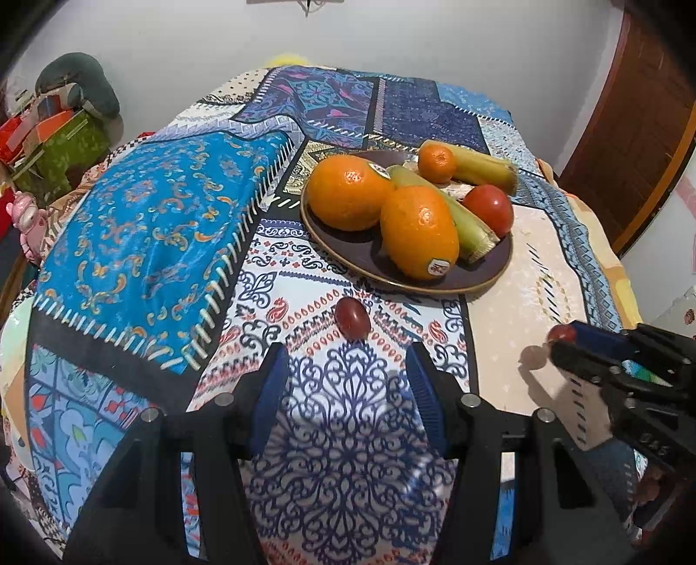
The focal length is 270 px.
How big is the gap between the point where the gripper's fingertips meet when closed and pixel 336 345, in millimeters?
29

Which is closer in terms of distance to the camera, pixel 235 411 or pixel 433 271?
pixel 235 411

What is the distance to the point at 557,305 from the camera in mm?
196

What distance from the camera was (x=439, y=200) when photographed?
159mm

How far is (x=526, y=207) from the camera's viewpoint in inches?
11.32

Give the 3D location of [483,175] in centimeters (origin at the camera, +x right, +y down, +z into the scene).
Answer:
(12.9, -9.9, 21.7)

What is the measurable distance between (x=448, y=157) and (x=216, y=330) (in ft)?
0.771

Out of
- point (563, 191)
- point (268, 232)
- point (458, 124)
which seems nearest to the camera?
point (268, 232)

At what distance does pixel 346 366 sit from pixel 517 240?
0.218 meters

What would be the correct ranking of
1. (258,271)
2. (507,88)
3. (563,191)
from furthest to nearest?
1. (507,88)
2. (563,191)
3. (258,271)

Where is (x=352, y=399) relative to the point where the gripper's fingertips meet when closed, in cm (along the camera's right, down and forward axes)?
(0.2, 3.2, 0.9)

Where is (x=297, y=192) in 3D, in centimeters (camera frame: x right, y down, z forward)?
(-4.8, -8.3, 24.1)

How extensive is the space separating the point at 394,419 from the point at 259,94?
44.7cm

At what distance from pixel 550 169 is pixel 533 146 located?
1.602 m

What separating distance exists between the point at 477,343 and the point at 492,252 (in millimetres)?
87

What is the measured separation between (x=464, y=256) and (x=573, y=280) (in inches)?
6.46

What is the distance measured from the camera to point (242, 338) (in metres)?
0.150

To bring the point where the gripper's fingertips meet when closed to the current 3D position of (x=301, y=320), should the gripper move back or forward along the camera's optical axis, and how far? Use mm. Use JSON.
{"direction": "forward", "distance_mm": 34}

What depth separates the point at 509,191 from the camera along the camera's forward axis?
20.8 cm

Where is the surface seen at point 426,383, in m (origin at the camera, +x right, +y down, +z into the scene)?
(0.028, 0.037, 0.088)

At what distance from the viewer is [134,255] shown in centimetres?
15.2

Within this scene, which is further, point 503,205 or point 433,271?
point 503,205

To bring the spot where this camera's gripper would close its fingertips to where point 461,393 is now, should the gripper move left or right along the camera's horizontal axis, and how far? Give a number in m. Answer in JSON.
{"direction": "right", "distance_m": 0.038}

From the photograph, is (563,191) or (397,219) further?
(563,191)

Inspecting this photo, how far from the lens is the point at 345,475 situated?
0.112 metres

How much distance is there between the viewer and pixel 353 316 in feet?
0.516

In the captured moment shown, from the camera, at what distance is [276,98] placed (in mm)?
310
